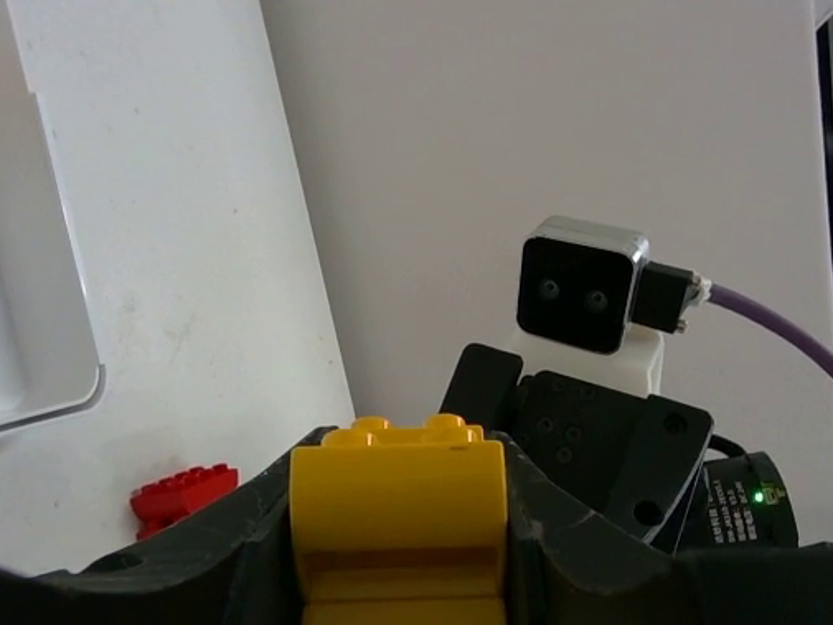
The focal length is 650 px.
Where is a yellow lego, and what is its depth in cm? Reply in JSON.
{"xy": [400, 510], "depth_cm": 9.6}
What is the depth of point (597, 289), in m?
0.232
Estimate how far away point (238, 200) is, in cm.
53.0
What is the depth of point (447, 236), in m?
0.719
